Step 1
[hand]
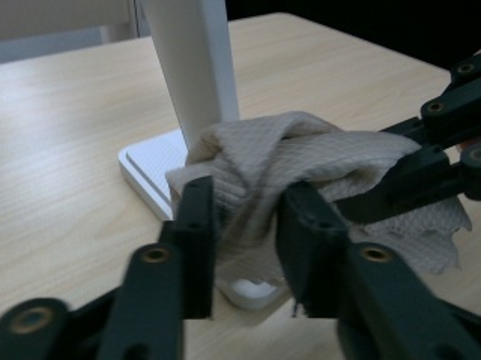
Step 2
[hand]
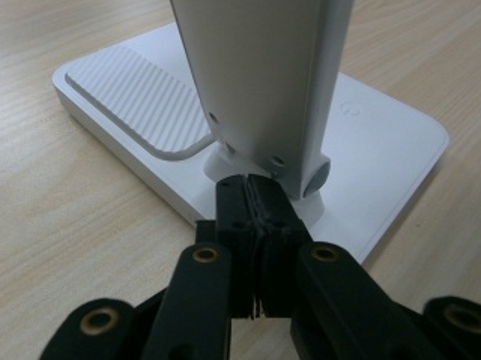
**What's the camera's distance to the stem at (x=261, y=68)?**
57 millimetres

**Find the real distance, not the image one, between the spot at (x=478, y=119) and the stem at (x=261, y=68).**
186 millimetres

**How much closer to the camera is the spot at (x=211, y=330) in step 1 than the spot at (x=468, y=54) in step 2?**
52 millimetres

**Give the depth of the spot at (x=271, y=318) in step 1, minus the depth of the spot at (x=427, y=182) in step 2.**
32 millimetres

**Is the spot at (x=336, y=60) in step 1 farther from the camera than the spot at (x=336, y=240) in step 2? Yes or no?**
yes

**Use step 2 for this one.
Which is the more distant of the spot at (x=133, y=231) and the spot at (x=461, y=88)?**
the spot at (x=461, y=88)

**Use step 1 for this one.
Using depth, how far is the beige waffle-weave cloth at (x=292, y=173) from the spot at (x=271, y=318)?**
127 millimetres

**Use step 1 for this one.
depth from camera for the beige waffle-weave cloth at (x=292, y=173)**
93 millimetres

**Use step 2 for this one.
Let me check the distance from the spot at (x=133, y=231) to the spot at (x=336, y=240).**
78 millimetres

